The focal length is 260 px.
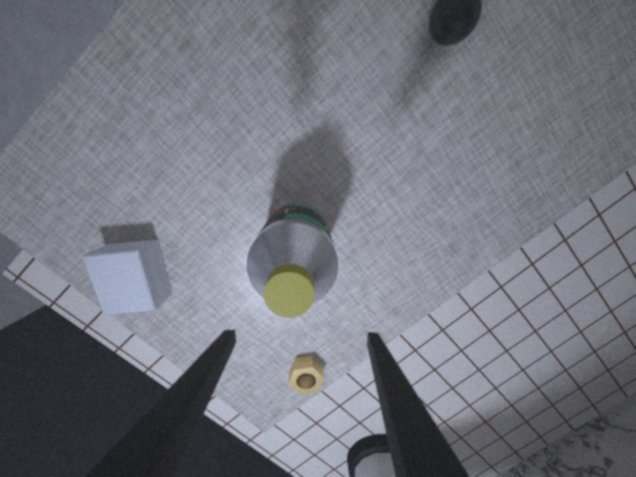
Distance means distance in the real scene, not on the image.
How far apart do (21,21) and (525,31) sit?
137.7 centimetres

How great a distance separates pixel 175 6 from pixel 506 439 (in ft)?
2.176

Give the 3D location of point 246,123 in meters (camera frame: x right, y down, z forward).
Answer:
(-0.069, -0.111, 0.254)

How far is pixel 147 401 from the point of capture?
0.543 m

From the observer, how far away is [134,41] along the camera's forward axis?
0.231 metres

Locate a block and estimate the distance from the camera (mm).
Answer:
[128,276], 255 mm

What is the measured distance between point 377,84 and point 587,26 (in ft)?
0.655

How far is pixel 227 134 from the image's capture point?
256mm

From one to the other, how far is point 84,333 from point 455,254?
2.308 feet

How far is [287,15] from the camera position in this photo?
0.757 feet

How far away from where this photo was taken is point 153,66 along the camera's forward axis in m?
0.237

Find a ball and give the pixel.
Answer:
(453, 20)

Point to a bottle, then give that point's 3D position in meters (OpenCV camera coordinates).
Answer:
(292, 259), at (-0.016, 0.014, 0.168)

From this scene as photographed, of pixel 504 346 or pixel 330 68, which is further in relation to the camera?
pixel 504 346

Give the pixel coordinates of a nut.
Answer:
(308, 381)

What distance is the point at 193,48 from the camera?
0.770 feet

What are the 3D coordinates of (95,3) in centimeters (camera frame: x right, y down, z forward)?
(-70.3, -74.4, 83.3)

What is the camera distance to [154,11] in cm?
22.6

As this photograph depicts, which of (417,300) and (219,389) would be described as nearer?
(417,300)

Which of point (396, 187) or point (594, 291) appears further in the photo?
point (594, 291)

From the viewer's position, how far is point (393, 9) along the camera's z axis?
0.233 metres
